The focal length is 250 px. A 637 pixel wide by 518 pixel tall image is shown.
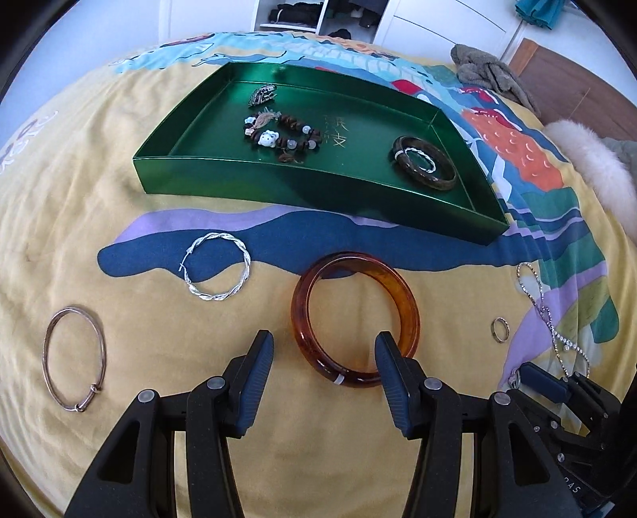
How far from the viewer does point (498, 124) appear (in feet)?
1.151

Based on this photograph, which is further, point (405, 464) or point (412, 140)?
point (412, 140)

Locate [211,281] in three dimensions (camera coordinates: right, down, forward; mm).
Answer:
(-62, 5, 124)

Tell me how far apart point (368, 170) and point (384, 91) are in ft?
0.558

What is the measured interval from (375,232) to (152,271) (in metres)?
0.147

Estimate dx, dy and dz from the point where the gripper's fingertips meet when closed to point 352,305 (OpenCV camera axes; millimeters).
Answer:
(16, -16, 7)

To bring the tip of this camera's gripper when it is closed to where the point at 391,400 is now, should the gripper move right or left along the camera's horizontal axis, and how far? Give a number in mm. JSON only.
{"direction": "right", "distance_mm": 27}

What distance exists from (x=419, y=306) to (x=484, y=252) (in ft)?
0.334

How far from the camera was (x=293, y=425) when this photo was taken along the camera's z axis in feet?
0.337

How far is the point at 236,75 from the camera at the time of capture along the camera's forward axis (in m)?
0.229

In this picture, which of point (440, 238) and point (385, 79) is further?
point (385, 79)

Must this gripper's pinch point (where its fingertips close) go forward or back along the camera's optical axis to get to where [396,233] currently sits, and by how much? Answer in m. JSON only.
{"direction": "forward", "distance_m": 0.041}

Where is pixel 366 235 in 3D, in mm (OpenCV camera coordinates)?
(29, -24, 163)

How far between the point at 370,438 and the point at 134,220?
0.651 ft

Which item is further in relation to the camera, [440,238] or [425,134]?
[425,134]

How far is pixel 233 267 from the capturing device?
0.130 metres

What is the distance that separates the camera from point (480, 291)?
0.165 m

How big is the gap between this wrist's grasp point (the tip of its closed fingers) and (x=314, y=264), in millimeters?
39

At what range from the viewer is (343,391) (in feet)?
0.379

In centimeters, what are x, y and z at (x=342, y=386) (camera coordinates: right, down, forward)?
(1.0, 5.9, 11.7)

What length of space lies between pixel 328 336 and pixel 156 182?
0.152 meters

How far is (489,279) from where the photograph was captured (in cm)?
17.3

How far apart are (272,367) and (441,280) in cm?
12.6

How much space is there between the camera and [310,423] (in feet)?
0.344

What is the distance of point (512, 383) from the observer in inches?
5.12

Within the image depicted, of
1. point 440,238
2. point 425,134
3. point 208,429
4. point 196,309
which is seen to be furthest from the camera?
point 425,134

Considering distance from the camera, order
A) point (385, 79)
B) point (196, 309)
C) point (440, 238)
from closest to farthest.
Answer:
point (196, 309)
point (440, 238)
point (385, 79)
